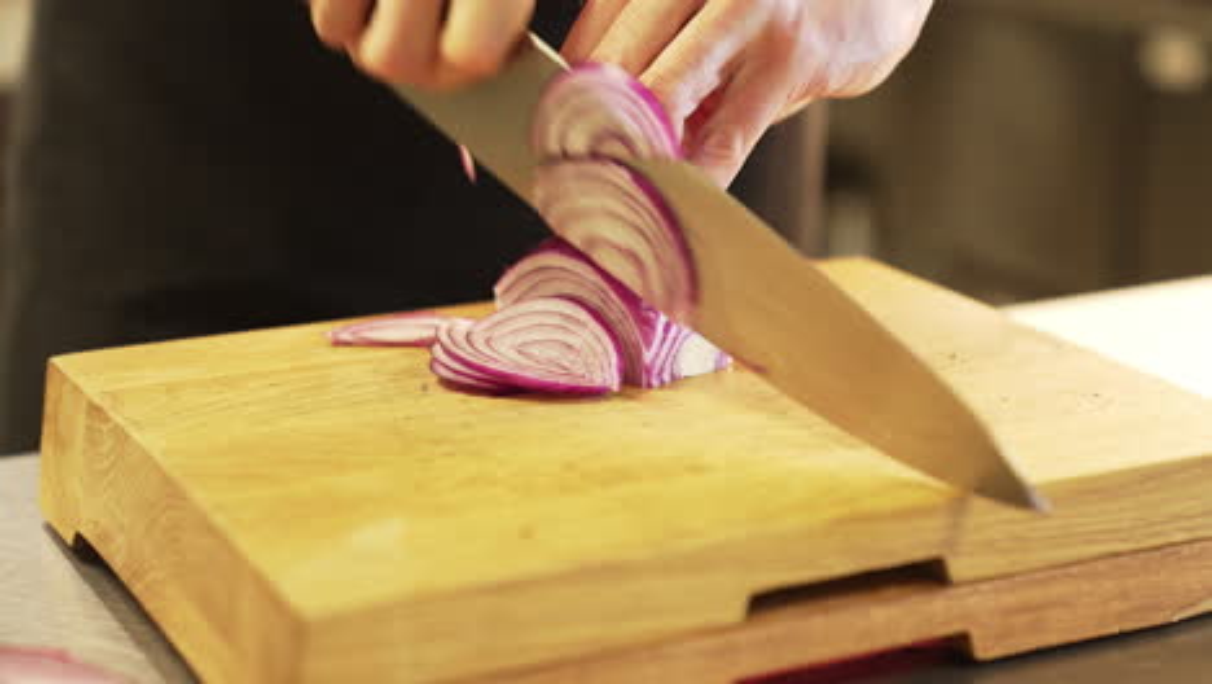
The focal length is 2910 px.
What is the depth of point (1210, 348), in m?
1.072
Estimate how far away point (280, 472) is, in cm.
81.9
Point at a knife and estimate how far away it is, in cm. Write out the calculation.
Position in the image: (757, 296)
Edge pixels: (394, 89), (1042, 509)
Span in pixels = √((1042 - 394)² + (509 - 89)²) = 772 px
True span ≈ 22.5 cm
Depth = focal length × true span / span in pixels = 2910 × 22.5 / 772 = 84.8 cm
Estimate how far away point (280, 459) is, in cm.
82.9
